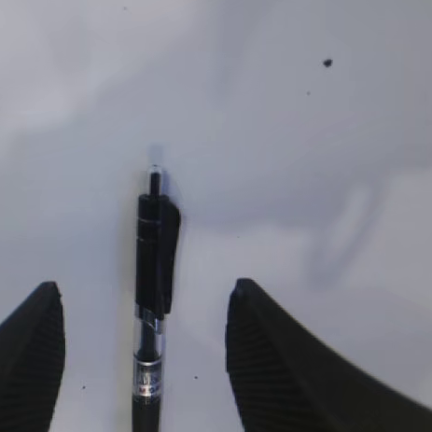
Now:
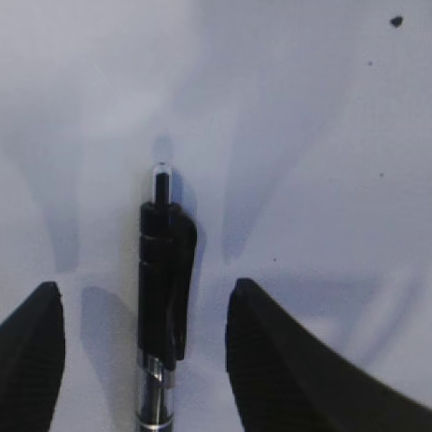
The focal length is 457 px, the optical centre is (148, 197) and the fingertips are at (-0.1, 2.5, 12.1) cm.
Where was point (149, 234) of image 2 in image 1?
[145, 218]
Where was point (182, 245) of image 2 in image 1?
[169, 226]
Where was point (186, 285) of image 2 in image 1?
[172, 255]
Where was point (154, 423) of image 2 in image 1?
[148, 360]
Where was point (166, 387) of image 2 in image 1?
[157, 333]
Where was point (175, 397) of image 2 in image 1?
[164, 339]
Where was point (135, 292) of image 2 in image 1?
[133, 261]
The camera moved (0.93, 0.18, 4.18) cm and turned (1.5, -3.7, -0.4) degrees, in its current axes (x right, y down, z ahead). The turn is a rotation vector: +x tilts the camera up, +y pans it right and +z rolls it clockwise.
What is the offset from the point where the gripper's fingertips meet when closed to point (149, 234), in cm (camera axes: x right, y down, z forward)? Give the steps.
Same point in image 1: (145, 218)
Lens distortion: small
With the camera's turn undone = (145, 218) rotated by (-1.5, 3.7, 0.4) degrees = (174, 230)
Shift in x = 174 - 149 = 25 px
Pixels from centre = 174 - 148 = 26 px
Depth = (focal length * move right - pixels from centre * move ahead) / shift = (457 * 0.93 - 26 * 4.18) / 25 = (425.01 - 108.68) / 25 = 316.33 / 25 = 12.7 cm
Right of the camera = (x - centre x) * depth / focal length = (149 - 148) * 12.7 / 457 = 0.0 cm
Down from the camera = (y - centre y) * depth / focal length = (234 - 197) * 12.7 / 457 = 1.0 cm
From the fingertips = (right, down, depth) - fingertips = (0.0, 1.0, 12.7) - (-0.1, 2.5, 12.1) = (0.1, -1.5, 0.6) cm
Between the fingers? maybe
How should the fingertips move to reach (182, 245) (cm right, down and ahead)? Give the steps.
Same point in image 1: (169, 226)
Lens distortion: small
With the camera's turn undone = (169, 226) rotated by (-1.5, 3.7, 0.4) degrees = (199, 238)
Shift in x = 199 - 182 = 17 px
Pixels from centre = 199 - 148 = 51 px
Depth = (focal length * move right - pixels from centre * move ahead) / shift = (457 * 0.93 - 51 * 4.18) / 17 = (425.01 - 213.18) / 17 = 211.83 / 17 = 12.5 cm
Right of the camera = (x - centre x) * depth / focal length = (182 - 148) * 12.5 / 457 = 0.9 cm
Down from the camera = (y - centre y) * depth / focal length = (245 - 197) * 12.5 / 457 = 1.3 cm
From the fingertips = (right, down, depth) - fingertips = (0.9, 1.3, 12.5) - (-0.1, 2.5, 12.1) = (1.0, -1.2, 0.4) cm
Between the fingers? maybe
